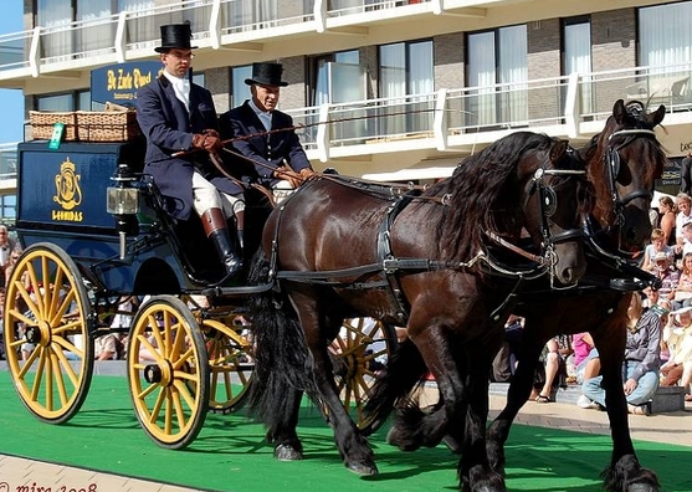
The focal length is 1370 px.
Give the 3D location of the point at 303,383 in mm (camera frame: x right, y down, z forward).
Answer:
(-303, 986, 9824)

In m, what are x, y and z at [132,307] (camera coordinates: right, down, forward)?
(-2.87, 0.83, 18.38)

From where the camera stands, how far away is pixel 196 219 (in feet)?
35.3

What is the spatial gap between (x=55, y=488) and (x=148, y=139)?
10.2 feet

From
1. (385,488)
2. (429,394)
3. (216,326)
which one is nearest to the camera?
(385,488)

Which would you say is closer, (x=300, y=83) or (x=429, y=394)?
(x=429, y=394)

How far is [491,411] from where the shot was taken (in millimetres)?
13427

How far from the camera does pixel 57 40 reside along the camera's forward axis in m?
35.6

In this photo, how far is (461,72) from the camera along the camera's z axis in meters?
27.9

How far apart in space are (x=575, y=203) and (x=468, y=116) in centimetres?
1844

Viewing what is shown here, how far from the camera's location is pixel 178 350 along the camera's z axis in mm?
10328

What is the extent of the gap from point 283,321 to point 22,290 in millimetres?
2915

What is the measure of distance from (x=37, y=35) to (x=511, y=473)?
93.1ft

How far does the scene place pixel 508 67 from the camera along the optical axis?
89.2 feet

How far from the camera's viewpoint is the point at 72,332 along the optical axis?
11690 millimetres

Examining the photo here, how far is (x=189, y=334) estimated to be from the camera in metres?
10.0

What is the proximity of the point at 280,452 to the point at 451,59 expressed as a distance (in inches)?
753

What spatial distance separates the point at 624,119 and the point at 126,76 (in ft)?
17.1

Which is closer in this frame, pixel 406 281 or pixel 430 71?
pixel 406 281

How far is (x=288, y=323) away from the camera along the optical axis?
10.0m

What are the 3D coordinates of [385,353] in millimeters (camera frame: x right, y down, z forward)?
(347, 939, 11956)

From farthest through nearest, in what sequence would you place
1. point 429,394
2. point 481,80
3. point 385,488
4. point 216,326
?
point 481,80, point 429,394, point 216,326, point 385,488

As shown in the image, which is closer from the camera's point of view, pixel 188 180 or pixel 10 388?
pixel 188 180
